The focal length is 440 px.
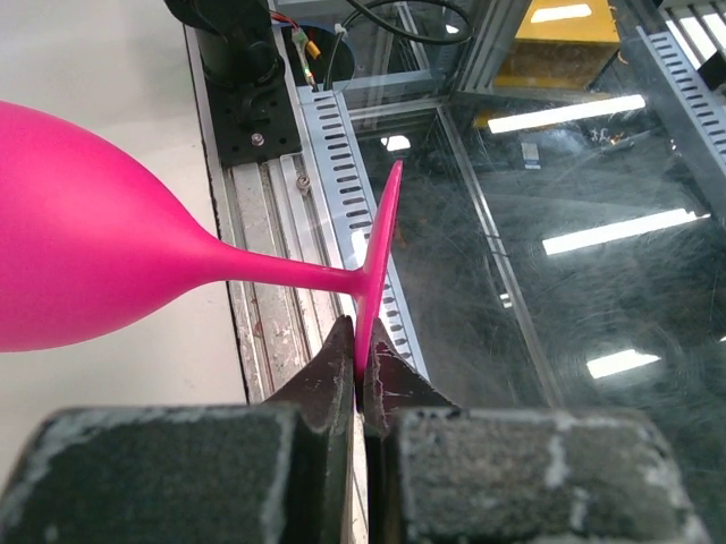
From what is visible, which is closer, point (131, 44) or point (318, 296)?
point (318, 296)

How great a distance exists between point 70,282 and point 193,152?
0.290m

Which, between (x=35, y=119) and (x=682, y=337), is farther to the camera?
(x=682, y=337)

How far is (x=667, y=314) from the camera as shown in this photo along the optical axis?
0.359m

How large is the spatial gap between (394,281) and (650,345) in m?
0.211

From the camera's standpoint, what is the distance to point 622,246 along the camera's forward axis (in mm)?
378

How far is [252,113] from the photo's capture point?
37.7 cm

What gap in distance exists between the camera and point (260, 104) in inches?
15.08

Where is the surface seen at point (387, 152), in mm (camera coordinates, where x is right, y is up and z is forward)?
(18, 107, 391)

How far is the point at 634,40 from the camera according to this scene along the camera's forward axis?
18.52 inches

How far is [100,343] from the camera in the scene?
31.5 cm

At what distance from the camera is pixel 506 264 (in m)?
0.362

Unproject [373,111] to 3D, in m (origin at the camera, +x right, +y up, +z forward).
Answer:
(0.007, 0.148, 0.406)

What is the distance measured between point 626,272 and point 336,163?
0.263 meters

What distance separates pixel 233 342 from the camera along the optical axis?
0.323 meters

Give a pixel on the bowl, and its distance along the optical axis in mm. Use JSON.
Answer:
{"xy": [79, 249], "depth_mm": 115}

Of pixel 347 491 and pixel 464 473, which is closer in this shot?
pixel 464 473

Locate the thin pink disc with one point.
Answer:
(382, 255)

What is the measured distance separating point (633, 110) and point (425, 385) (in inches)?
18.41
